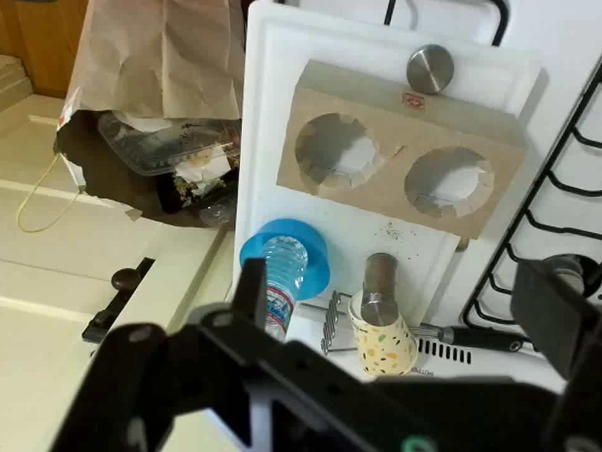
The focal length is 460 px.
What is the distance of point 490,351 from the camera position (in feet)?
2.336

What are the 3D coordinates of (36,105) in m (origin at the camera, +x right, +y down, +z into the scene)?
(-0.939, -0.426, 1.635)

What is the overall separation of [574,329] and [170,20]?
668mm

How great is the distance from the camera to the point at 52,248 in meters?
1.052

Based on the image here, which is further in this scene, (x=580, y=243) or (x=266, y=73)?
(x=580, y=243)

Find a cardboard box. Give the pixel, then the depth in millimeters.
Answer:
(389, 181), 442 millimeters

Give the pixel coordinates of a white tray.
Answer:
(257, 125)

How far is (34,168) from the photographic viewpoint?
4.343 ft

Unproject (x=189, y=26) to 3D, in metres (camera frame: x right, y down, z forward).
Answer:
(-0.160, -0.286, 0.661)

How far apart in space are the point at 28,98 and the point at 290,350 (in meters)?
1.930

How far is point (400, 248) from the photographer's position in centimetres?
59.5

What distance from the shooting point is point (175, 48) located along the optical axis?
65.7 centimetres

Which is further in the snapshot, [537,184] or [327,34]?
[537,184]

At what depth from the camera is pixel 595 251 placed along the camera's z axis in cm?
61.8

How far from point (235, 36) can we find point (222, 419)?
0.656m

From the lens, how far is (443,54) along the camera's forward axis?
1.417 ft

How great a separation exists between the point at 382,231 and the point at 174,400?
0.491 metres

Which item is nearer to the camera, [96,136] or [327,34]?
[327,34]

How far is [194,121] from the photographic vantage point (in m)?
0.811
